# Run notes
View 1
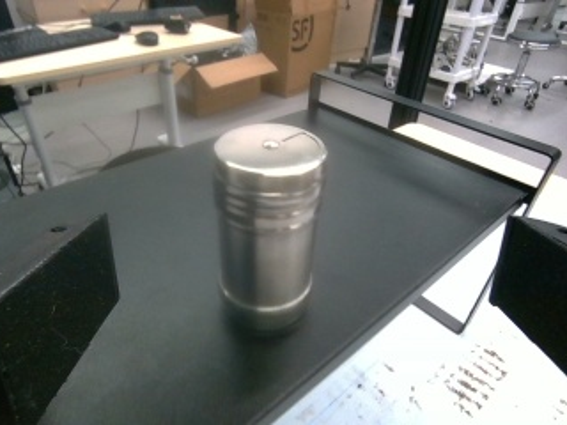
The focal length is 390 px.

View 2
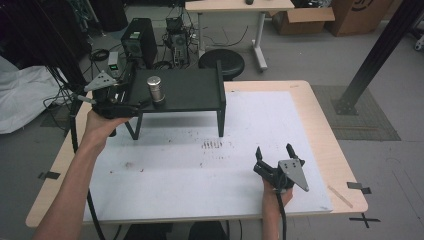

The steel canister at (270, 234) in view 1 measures 3 centimeters across.
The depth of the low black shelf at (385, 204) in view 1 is 25 centimeters.
